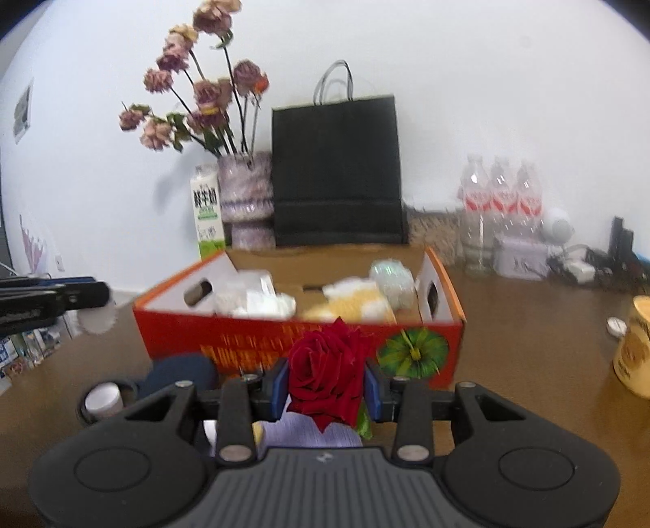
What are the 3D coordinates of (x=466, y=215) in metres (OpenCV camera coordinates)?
(0.264, -0.146, 0.510)

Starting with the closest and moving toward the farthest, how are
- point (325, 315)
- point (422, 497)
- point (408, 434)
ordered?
point (422, 497), point (408, 434), point (325, 315)

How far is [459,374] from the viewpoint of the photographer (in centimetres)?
26.9

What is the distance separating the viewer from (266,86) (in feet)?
1.353

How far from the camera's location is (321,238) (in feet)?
1.951

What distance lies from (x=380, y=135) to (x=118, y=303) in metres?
1.157

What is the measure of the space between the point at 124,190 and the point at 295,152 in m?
0.706

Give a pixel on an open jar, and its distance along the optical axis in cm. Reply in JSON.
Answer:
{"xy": [103, 400], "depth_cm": 21.3}

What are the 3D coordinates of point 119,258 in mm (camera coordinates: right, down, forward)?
(-793, -136, 960)

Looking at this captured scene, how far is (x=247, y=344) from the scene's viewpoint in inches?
10.39

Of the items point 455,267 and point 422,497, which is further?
point 455,267

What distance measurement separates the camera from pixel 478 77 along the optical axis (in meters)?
0.465

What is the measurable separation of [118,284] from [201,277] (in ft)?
2.922

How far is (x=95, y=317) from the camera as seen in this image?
177 mm

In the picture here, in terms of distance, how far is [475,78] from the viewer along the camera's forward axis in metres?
0.468

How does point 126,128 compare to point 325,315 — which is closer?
point 325,315

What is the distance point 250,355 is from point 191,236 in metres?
0.680

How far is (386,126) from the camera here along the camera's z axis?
47.0cm
